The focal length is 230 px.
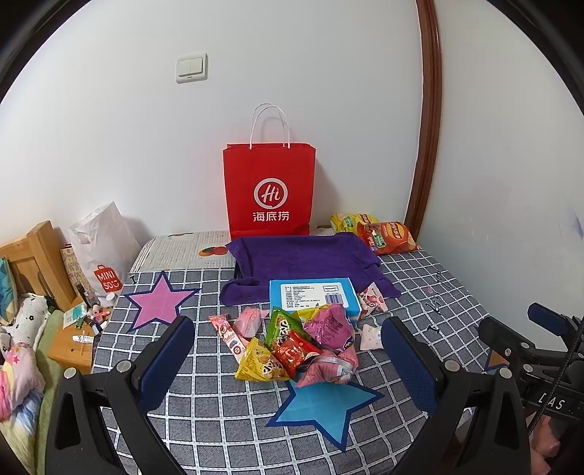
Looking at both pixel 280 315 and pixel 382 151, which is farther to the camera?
pixel 382 151

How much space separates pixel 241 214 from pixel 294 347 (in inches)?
15.03

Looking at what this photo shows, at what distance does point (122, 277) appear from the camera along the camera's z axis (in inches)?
21.45

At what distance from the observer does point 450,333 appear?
357mm

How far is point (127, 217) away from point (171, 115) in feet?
1.184

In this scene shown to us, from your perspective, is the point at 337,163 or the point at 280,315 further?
the point at 337,163

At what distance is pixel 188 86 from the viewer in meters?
0.443

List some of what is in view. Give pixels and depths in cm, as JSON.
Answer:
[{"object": "blue box", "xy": [313, 293], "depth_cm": 39.2}]

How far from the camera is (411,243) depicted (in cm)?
61.3

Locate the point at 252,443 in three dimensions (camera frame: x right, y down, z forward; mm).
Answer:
(-46, 247, 213)

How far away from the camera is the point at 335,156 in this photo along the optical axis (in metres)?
0.650

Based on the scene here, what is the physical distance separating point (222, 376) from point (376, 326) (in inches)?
11.56

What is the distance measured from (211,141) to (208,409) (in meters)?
0.625

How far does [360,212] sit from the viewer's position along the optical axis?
2.555 ft

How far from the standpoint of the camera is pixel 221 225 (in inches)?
27.61

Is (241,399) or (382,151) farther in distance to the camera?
(382,151)

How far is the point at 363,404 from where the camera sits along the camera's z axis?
0.862 feet

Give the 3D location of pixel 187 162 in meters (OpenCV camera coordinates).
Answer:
(-0.288, -0.263, 0.568)
